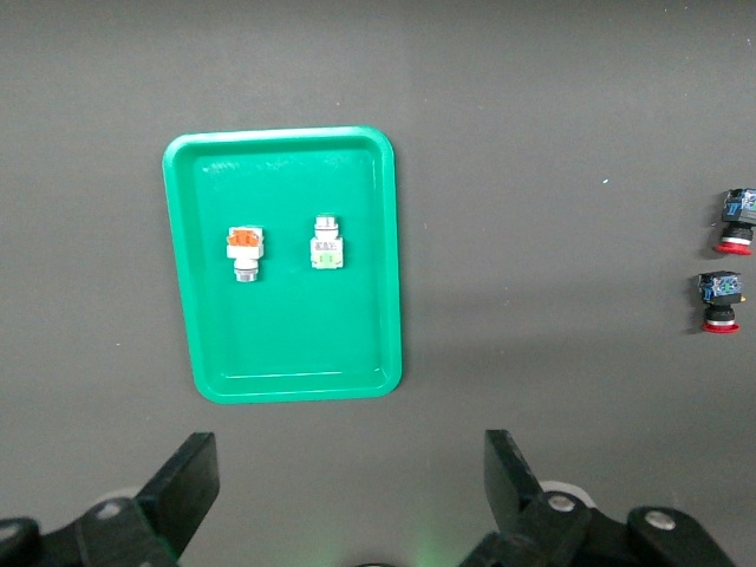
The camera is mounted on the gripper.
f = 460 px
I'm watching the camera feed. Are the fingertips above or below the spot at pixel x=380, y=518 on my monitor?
above
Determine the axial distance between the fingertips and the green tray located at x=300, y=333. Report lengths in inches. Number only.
17.0
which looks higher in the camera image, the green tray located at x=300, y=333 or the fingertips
the green tray located at x=300, y=333
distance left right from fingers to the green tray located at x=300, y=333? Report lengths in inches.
3.8 left
